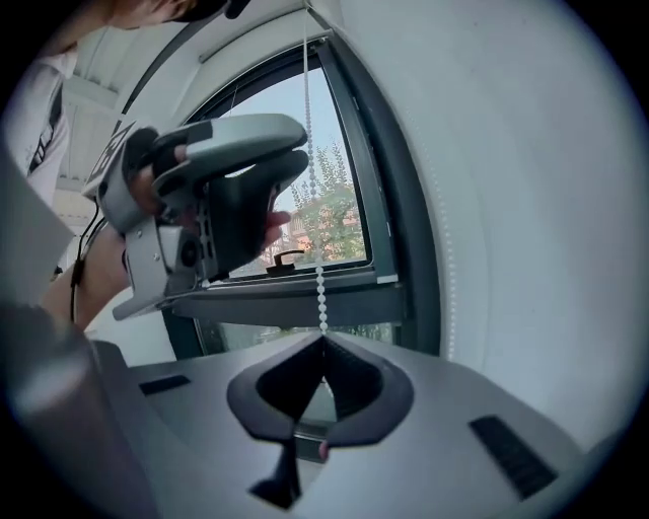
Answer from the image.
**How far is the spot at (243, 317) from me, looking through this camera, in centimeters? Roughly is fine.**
31 centimeters

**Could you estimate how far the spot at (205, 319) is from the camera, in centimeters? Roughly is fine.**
36 centimeters

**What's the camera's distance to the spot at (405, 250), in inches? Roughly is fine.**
8 inches

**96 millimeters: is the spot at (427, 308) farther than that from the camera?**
yes

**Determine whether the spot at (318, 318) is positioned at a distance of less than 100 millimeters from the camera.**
no

